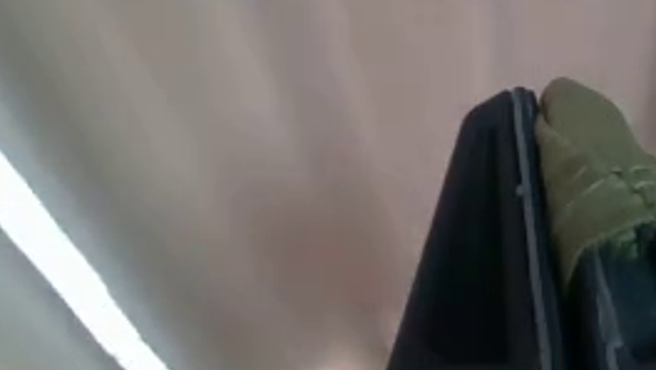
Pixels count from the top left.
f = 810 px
How far from the spot at pixel (x=165, y=38) is the spot at pixel (x=93, y=257), in millimetres?
I'd say 184 mm.
If you measured straight from the spot at pixel (x=60, y=150) to the spot at pixel (x=339, y=63) with a ruler, what would you get, in millimetres?
241 mm or so.
Is the spot at pixel (x=165, y=38) more distant from the camera than 1000 mm?
no
More than 1000 mm between the camera and the spot at pixel (x=60, y=150)?
no
